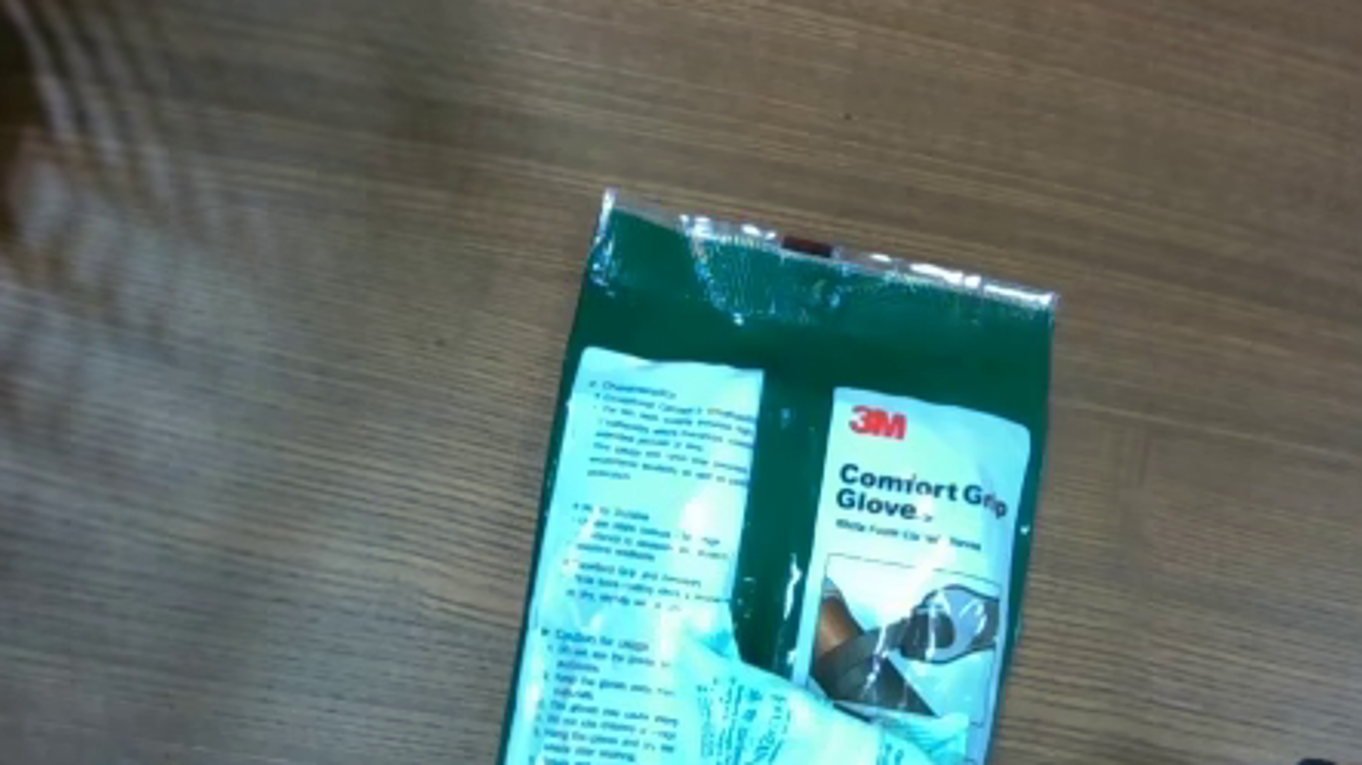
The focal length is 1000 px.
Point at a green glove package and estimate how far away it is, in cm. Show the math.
Position in the image: (782, 548)
Endpoints: (529, 605), (996, 684)
Apparent span = sqrt((996 - 529)^2 + (684 - 605)^2) = 474 px
Physical span: about 12.5 cm
Depth = focal length * physical span / apparent span = 1000 * 12.5 / 474 = 26.4 cm
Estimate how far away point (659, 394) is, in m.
0.272
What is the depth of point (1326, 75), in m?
0.335
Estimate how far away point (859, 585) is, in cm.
26.8
